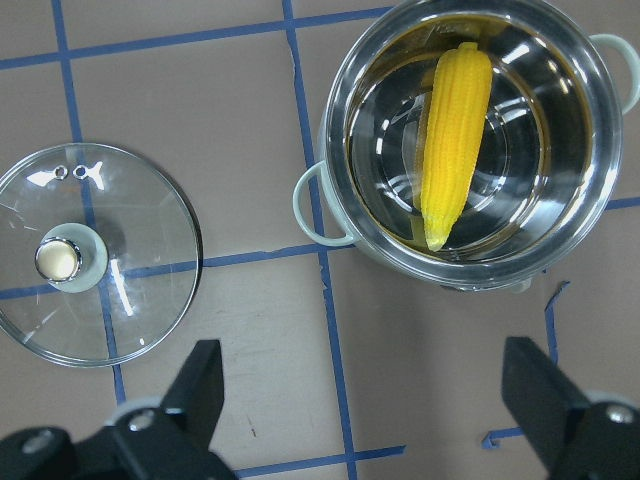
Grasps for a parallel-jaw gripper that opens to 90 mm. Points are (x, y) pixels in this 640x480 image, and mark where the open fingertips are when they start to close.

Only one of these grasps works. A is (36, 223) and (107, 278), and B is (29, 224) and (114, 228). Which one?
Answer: A

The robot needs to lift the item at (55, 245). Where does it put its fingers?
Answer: [[29, 249], [113, 274]]

